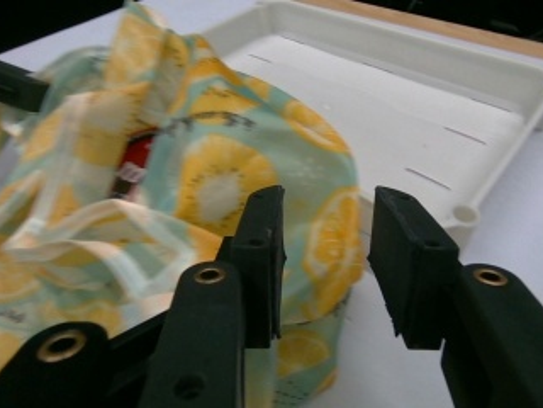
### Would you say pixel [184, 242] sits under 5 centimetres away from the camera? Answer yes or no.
No.

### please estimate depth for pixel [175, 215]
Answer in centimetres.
~13.0 centimetres.

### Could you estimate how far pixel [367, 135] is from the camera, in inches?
~11.8 inches.

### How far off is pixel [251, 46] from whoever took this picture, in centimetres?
~42.8 centimetres.

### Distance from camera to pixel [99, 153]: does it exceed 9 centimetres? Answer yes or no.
Yes.

